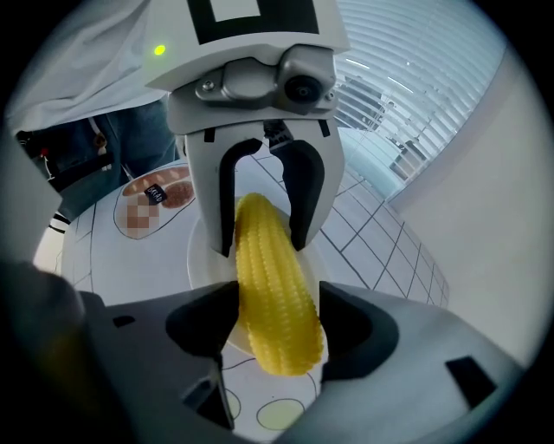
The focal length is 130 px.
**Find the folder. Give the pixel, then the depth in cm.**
Not in this picture.

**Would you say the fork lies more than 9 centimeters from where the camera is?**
Fork not visible.

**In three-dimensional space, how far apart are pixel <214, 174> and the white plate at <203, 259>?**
About 8.3 centimeters.

